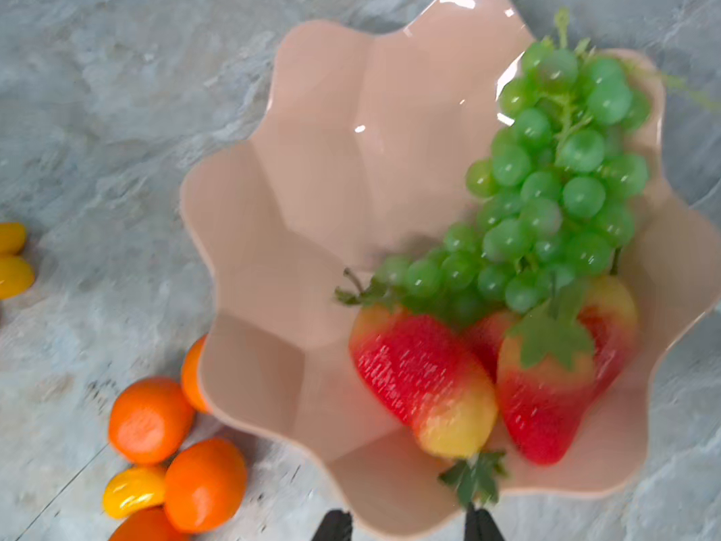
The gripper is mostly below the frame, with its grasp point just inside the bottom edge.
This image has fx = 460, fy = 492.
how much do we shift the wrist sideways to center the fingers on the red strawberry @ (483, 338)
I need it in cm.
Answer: 4.0 centimetres right.
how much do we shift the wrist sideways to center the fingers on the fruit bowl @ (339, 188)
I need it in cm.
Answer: 3.6 centimetres left.
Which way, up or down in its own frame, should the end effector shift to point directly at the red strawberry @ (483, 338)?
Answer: Down.
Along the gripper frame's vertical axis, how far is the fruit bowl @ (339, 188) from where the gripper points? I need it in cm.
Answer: 0.7 centimetres up.
